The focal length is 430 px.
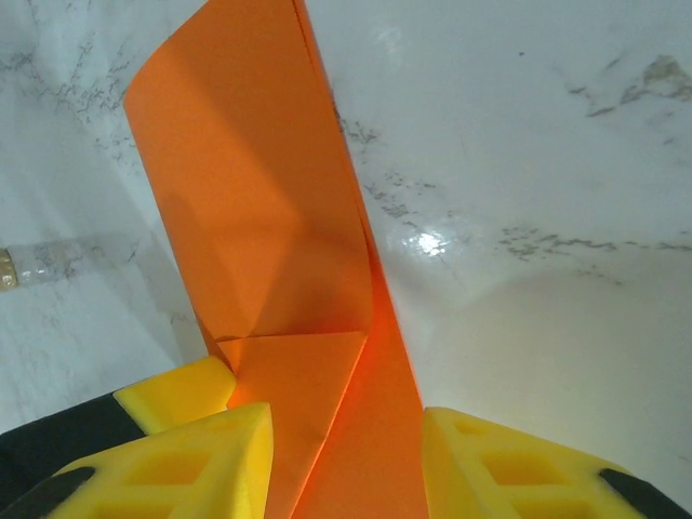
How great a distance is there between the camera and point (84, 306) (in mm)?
264

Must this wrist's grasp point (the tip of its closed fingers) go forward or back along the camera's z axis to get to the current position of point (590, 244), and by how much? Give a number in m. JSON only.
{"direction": "back", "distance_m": 0.017}

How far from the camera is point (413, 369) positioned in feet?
0.357

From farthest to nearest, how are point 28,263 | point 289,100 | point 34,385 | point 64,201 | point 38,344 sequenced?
point 34,385, point 38,344, point 28,263, point 64,201, point 289,100

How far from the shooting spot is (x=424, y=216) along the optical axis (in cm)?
9.7

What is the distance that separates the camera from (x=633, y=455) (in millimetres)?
80

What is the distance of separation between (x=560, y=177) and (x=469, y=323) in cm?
3.6

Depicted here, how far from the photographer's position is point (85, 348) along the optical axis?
28.4 cm

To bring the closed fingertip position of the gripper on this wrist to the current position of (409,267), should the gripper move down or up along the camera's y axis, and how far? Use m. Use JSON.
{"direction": "up", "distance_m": 0.035}

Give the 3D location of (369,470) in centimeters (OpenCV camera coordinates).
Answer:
(0.7, 6.3, 12.8)

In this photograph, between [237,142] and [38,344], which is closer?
[237,142]

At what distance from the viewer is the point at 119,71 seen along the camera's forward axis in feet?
0.562

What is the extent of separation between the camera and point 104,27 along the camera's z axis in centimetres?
17.1

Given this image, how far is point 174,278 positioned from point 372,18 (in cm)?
13.1

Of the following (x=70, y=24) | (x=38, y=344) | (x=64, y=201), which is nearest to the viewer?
(x=70, y=24)

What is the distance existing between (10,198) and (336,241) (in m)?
0.327

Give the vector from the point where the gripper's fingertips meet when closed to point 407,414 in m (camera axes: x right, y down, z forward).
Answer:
(0.016, 0.004, 0.020)

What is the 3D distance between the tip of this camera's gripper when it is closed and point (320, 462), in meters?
0.058

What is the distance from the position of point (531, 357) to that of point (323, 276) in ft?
0.191

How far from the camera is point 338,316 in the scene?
12.1 centimetres

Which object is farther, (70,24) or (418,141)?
(70,24)

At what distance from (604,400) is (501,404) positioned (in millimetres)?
21

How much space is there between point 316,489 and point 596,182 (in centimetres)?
13.0

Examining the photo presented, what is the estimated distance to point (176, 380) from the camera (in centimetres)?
14.7

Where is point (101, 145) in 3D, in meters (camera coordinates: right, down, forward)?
(-0.114, -0.055, 0.197)

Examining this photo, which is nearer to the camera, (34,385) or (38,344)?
(38,344)

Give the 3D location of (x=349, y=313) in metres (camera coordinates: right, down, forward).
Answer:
(0.001, 0.014, 0.118)
